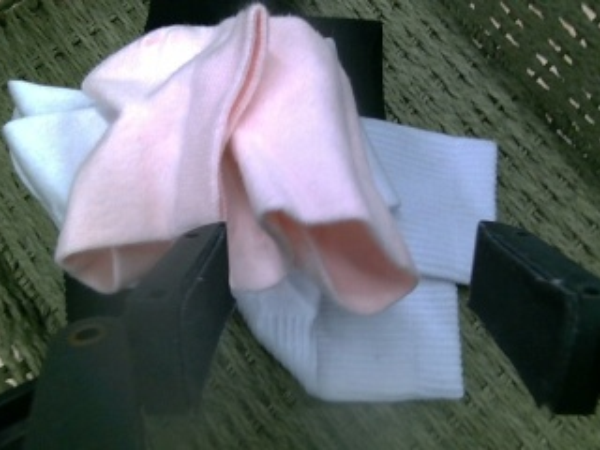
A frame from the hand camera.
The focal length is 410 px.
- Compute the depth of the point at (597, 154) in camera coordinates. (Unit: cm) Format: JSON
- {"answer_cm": 18.8}
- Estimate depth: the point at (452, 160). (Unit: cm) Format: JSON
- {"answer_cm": 18.5}
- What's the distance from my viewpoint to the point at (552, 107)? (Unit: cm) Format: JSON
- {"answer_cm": 19.4}
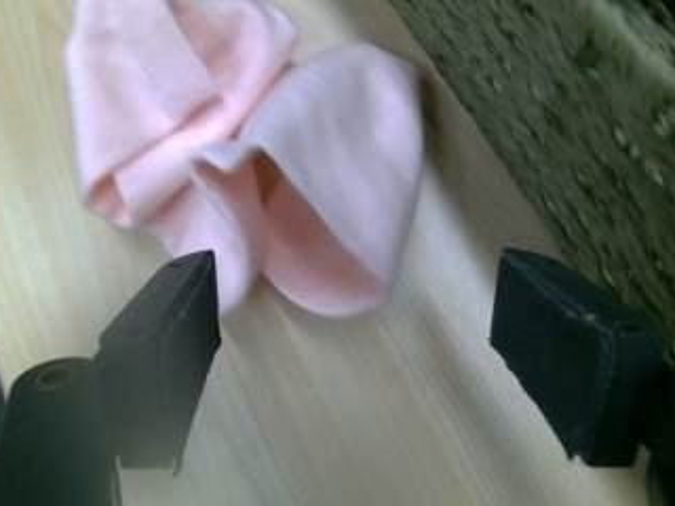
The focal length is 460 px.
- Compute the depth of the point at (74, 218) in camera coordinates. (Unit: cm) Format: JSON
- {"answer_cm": 17.7}
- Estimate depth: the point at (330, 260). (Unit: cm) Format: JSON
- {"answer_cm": 15.6}
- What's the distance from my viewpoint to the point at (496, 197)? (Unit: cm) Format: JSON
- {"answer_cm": 16.1}
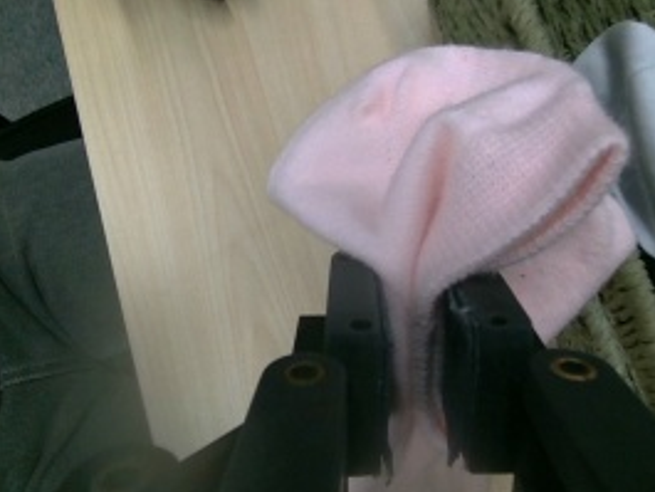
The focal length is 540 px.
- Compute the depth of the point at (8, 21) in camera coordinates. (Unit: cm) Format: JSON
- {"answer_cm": 122.2}
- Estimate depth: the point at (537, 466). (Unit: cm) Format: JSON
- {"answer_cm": 6.9}
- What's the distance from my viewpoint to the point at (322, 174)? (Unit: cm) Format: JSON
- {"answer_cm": 11.4}
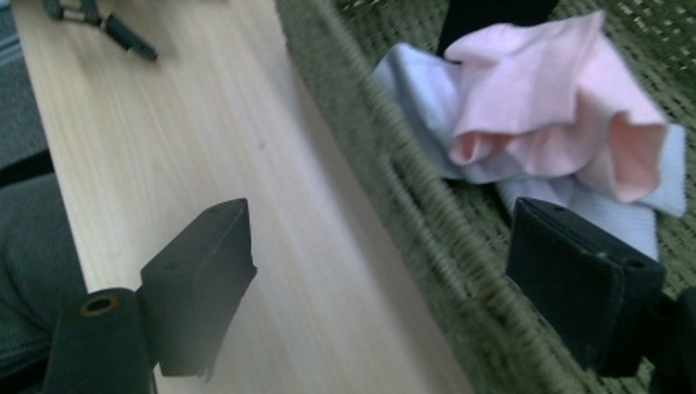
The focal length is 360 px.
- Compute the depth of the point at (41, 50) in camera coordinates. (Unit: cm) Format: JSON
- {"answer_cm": 30.6}
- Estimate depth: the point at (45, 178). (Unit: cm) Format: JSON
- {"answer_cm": 37.1}
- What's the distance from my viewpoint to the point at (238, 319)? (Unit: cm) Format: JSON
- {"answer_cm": 23.5}
